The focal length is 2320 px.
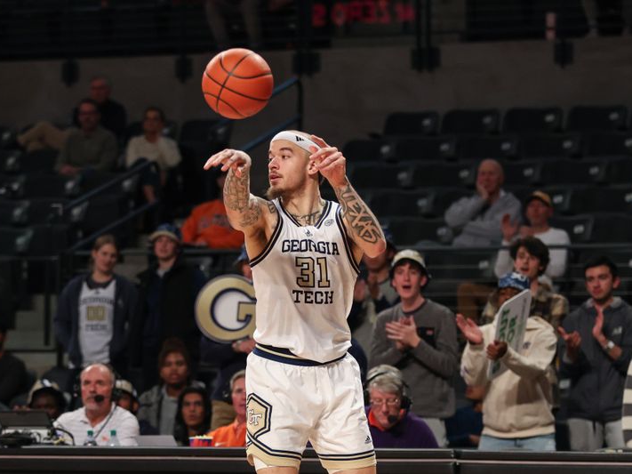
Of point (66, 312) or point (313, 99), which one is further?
point (313, 99)

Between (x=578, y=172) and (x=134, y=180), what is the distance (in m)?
4.70

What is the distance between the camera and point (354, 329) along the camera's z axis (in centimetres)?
1718

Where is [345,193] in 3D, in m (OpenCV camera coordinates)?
(0.13, -0.20, 10.41)

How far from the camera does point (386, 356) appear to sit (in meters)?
15.4

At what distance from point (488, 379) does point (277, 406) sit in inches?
183

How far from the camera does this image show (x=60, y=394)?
664 inches

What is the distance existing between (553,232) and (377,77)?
8.91m

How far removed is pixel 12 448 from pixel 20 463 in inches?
9.6

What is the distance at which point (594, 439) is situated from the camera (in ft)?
51.1

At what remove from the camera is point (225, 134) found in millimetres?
24312

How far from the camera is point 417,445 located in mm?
14098

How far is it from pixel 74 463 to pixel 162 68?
16196mm

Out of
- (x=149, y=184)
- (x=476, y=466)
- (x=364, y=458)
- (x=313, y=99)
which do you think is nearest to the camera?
(x=364, y=458)

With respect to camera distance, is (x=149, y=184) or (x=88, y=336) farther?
(x=149, y=184)

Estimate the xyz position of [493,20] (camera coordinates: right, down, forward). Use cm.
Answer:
(197, -241, 2572)

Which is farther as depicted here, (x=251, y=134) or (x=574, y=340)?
(x=251, y=134)

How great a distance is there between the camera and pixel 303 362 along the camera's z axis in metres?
10.4

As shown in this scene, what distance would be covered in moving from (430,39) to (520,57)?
1100mm

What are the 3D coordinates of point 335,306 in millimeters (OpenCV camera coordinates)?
(90, 318, 10622)

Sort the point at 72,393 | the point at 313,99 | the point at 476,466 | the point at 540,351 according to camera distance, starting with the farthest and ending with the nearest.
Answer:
the point at 313,99 → the point at 72,393 → the point at 540,351 → the point at 476,466

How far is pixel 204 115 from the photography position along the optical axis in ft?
92.8

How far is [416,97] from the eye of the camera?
88.7ft
